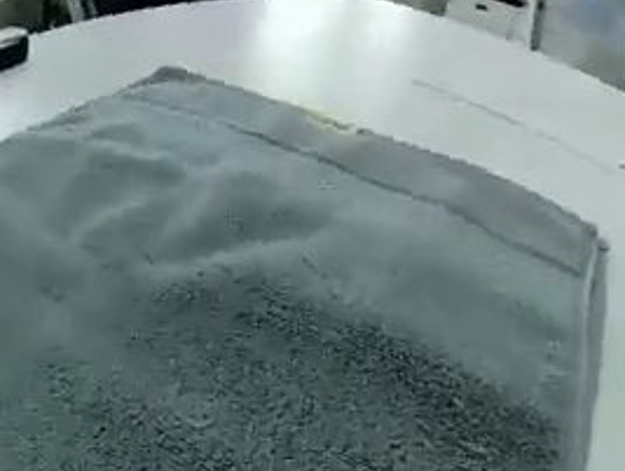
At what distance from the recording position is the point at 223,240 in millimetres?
197

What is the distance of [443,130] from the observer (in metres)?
0.362

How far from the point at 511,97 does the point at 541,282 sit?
1.187ft

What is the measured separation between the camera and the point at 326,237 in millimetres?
207

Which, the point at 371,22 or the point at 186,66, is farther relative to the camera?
the point at 371,22

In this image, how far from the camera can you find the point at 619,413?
0.493 ft

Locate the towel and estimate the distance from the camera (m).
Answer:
[202, 359], 0.146 m

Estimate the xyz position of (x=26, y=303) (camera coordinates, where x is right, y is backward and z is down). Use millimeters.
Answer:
(-106, -157, 18)

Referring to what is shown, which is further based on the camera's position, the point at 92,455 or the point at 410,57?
the point at 410,57

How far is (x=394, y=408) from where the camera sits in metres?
0.138

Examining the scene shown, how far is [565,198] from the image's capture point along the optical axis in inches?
11.93

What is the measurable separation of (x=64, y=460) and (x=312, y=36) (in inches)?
21.86

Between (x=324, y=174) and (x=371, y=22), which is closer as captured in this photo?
(x=324, y=174)

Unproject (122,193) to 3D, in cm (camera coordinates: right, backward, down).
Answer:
(-8.9, -22.0, -2.3)

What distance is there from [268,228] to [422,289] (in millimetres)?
69

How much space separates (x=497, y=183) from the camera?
28.0 centimetres

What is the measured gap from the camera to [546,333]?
17.4cm

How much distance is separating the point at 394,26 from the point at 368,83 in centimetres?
37.5
